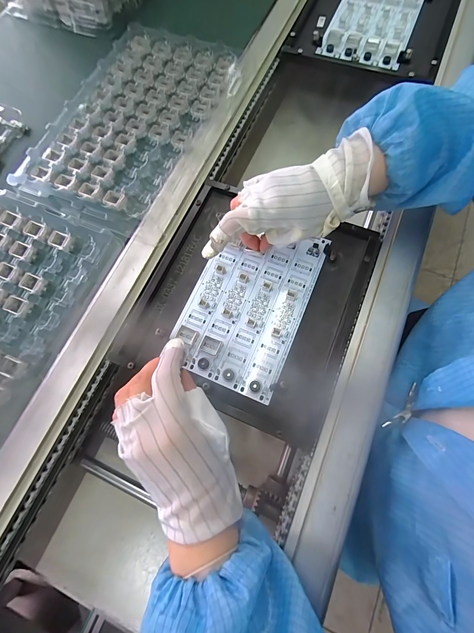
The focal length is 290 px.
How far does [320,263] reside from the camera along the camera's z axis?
13.53 inches

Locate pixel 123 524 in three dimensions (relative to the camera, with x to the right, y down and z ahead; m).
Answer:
(-0.148, 0.272, 0.383)

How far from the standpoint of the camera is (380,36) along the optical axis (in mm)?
455

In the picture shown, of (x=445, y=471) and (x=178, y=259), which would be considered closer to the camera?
(x=445, y=471)

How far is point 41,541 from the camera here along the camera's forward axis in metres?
0.389

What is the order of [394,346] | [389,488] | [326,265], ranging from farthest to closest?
[326,265]
[394,346]
[389,488]

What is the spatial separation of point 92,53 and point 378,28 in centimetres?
46.0

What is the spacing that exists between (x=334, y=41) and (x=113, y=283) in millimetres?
516

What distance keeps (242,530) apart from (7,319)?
0.326 meters

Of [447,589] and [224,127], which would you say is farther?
[224,127]

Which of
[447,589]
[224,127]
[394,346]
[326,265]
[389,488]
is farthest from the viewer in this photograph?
[224,127]

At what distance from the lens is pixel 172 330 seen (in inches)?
12.99

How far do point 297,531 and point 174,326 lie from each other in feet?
0.760

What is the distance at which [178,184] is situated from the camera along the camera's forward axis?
37.1 cm

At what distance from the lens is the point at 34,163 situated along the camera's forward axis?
0.377 meters

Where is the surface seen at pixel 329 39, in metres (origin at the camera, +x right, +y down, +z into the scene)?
(0.149, -0.443, 0.455)

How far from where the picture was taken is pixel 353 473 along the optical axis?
0.268 m

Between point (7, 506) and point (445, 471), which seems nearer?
point (445, 471)

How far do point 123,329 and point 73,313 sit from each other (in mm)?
61

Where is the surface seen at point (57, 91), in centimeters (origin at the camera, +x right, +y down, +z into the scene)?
(-26.6, -33.4, 42.9)

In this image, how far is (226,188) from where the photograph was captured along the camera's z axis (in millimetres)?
378

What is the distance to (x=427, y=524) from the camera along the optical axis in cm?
22.1

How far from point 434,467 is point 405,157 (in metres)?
0.252
